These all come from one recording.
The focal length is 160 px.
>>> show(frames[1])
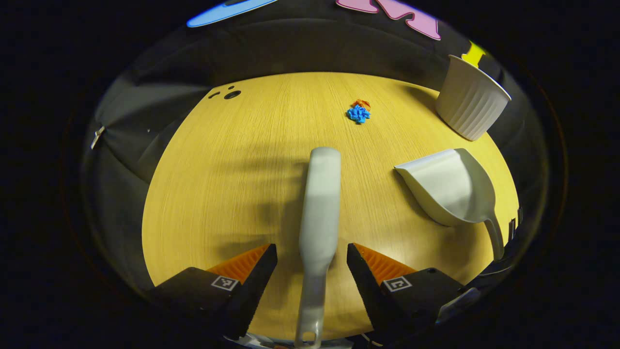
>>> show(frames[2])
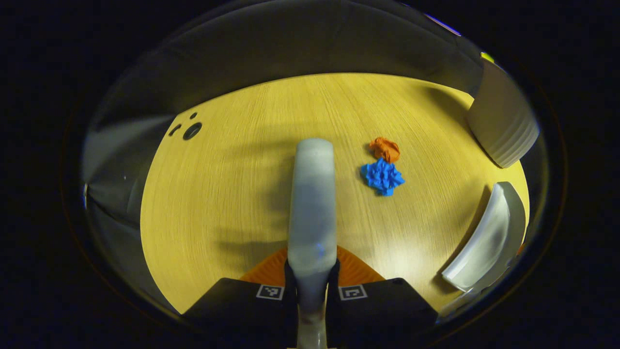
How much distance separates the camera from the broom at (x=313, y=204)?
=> 117 millimeters.
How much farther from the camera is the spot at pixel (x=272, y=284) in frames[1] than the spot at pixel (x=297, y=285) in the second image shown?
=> 55 millimeters.
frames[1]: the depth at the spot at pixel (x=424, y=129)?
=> 276 millimeters.
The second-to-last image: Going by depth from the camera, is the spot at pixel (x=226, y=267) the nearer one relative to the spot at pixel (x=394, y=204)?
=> Yes.
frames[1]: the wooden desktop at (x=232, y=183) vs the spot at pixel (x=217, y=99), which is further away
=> The spot at pixel (x=217, y=99).
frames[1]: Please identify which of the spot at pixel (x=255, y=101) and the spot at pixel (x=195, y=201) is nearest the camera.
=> The spot at pixel (x=195, y=201).
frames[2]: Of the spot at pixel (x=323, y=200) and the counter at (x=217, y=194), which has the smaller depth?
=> The spot at pixel (x=323, y=200).
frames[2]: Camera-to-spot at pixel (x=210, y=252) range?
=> 153 millimeters.
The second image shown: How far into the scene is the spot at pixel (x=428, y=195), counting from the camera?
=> 163 millimeters.
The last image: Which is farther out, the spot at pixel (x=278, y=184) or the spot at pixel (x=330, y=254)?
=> The spot at pixel (x=278, y=184).
